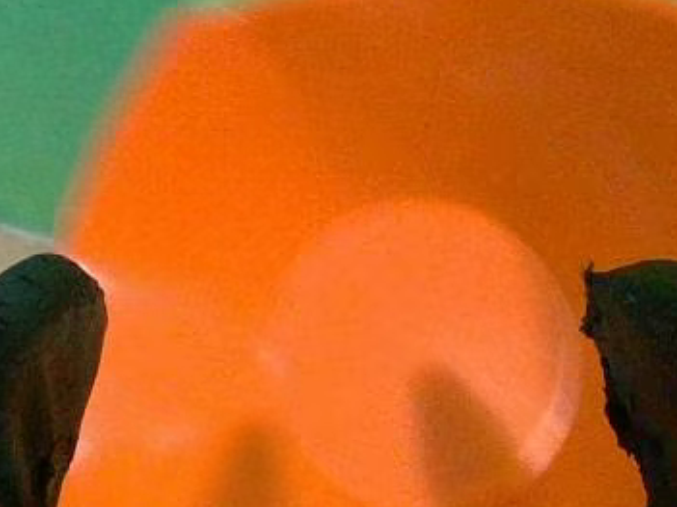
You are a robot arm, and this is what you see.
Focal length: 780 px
Which is further off, the spot at pixel column 2, row 396 or the spot at pixel column 527, row 241?
the spot at pixel column 527, row 241
How far into the scene is the spot at pixel column 255, row 361, counting from the camera?
239 mm
how far apart the spot at pixel column 97, row 234 and the spot at pixel column 2, row 396
153 mm
What's the z-distance of the spot at pixel column 284, row 388 from the camera?
239 mm
Tell me how far into the scene the spot at pixel column 120, row 126 sits, measured from the camera.
212 mm
Give the 3D distance separating the spot at pixel column 255, row 361 and the spot at pixel column 527, row 241.
88 mm
